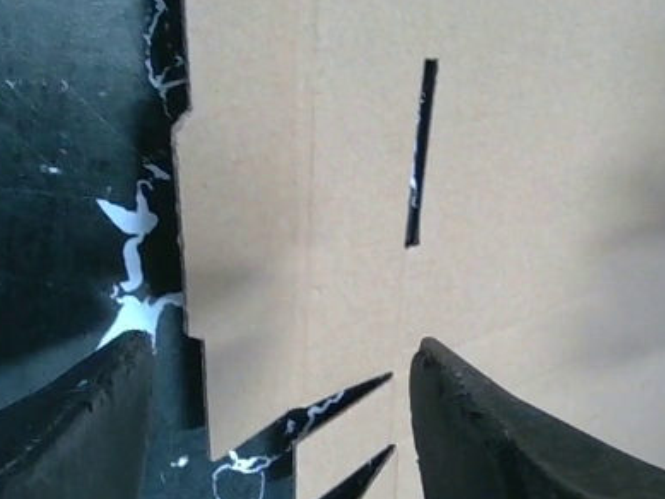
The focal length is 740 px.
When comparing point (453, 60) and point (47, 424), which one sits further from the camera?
point (453, 60)

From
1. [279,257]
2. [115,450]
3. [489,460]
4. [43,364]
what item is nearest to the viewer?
[489,460]

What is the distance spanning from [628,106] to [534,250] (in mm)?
50

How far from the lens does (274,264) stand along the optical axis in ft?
0.57

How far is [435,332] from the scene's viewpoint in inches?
8.57

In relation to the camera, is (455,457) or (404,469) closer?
(455,457)

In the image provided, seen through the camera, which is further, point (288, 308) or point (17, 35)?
point (288, 308)

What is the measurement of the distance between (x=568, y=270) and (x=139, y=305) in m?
0.15

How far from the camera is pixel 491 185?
205mm

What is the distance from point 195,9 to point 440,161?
0.08 meters

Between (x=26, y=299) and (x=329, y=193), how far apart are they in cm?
7.1

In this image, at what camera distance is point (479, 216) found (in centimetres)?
20.8

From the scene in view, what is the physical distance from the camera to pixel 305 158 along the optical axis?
0.541 feet

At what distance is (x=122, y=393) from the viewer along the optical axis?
0.387 feet

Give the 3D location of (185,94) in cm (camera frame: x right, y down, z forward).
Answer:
(-2.9, -3.0, 14.4)

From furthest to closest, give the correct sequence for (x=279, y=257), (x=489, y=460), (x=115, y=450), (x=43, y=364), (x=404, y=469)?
(x=404, y=469) → (x=279, y=257) → (x=43, y=364) → (x=115, y=450) → (x=489, y=460)

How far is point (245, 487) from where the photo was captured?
0.659 feet

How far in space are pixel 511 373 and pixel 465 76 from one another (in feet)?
0.36

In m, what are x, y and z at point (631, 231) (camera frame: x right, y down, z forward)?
(0.101, -0.006, 0.255)

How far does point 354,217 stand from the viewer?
0.18 m

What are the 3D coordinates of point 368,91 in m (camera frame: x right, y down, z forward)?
(0.008, -0.035, 0.168)

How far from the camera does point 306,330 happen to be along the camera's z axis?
18.8 centimetres

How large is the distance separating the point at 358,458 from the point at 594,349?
10.7cm
